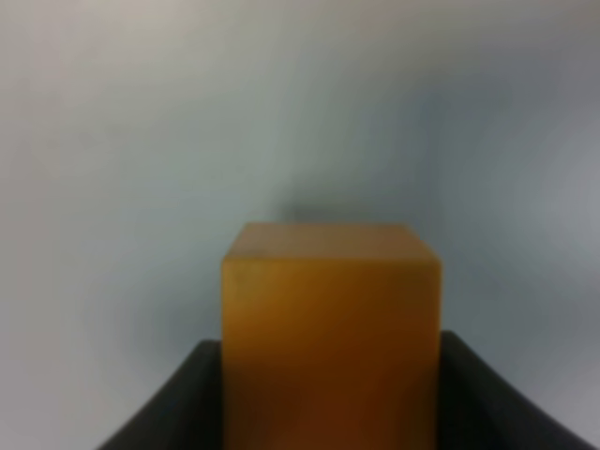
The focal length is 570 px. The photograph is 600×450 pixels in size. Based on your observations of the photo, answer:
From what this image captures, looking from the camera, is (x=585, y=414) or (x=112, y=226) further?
(x=112, y=226)

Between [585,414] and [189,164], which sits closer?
[585,414]

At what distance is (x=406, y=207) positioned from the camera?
18.8cm

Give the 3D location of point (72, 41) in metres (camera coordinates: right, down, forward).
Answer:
(-0.065, -0.052, 0.164)

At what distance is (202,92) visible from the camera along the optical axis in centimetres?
17.1

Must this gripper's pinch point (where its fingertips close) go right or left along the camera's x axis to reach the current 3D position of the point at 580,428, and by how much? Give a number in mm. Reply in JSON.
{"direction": "right", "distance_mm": 42}

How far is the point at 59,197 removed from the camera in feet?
0.584

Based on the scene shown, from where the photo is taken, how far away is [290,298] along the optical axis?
104 mm

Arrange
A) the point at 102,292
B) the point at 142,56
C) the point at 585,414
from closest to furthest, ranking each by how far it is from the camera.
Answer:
the point at 585,414
the point at 142,56
the point at 102,292

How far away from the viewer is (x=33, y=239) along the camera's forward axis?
0.596 ft

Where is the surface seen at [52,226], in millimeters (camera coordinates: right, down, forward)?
(-78, 0, 181)

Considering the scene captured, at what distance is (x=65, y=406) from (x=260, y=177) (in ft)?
0.338

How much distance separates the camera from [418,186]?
186mm

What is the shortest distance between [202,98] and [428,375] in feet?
0.350

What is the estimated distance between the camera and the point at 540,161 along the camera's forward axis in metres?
0.187

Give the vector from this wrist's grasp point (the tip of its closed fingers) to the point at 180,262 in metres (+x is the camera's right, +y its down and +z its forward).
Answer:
(-0.042, -0.018, 0.068)

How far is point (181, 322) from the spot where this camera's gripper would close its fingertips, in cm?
8.7

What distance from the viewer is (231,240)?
0.615 feet

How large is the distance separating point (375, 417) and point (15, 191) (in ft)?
0.430

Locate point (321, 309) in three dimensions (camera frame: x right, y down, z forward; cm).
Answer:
(0.3, 1.5, 10.4)

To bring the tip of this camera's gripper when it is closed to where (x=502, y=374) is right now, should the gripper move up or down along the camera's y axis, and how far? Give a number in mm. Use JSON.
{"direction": "down", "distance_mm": 25}

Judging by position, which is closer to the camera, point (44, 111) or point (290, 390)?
point (290, 390)

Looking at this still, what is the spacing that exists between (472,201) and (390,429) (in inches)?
4.04

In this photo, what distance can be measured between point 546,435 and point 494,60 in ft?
0.380

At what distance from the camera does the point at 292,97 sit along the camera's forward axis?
0.174m

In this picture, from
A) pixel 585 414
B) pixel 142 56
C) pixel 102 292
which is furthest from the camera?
pixel 102 292
